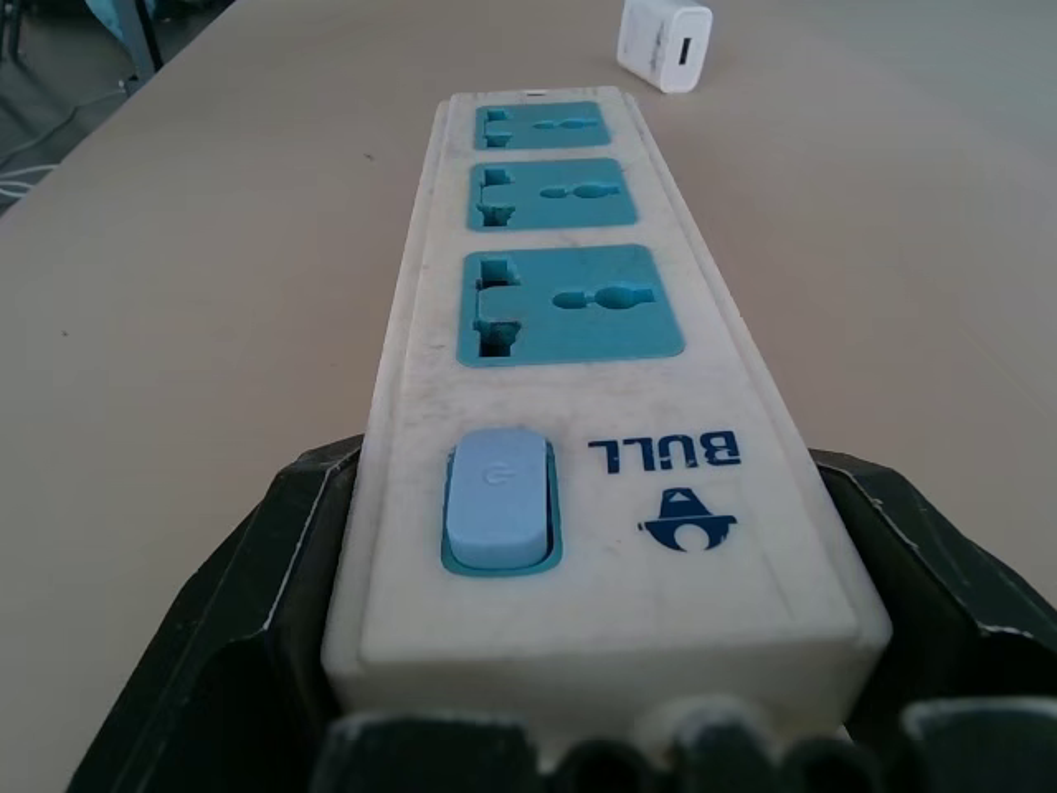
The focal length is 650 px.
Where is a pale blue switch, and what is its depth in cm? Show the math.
Position in the image: (496, 499)
Edge pixels: (498, 428), (498, 574)
Span in the image = 574 - 428 = 146 px
True span ≈ 1.7 cm
Depth = focal length * true span / span in the image = 650 * 1.7 / 146 = 7.6 cm
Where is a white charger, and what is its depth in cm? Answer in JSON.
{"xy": [668, 45], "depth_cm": 26.4}
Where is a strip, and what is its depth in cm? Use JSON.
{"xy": [570, 413], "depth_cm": 8.3}
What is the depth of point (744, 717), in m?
0.066
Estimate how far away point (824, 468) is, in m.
0.080
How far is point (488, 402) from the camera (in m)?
0.085
